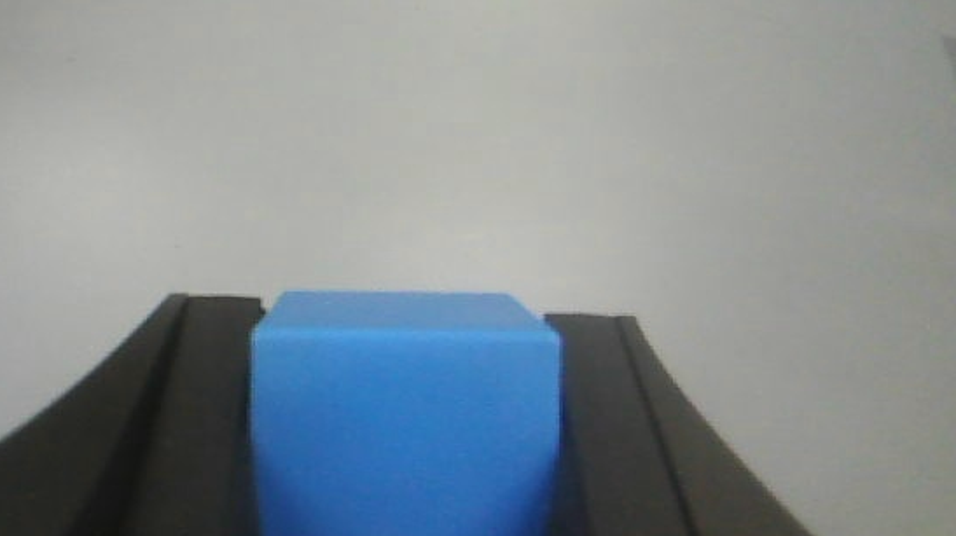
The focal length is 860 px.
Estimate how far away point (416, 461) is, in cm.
9.0
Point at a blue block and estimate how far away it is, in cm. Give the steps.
Location: (408, 475)
Opposite edges: (253, 464), (554, 467)
Size in pixels = sqrt((554 - 253)^2 + (467 - 464)^2) = 301 px
Physical size: about 3.1 cm
Distance from the camera = focal length * physical size / size in pixels = 860 * 3.1 / 301 = 8.9 cm
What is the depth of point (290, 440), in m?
0.090
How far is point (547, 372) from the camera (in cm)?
8.9
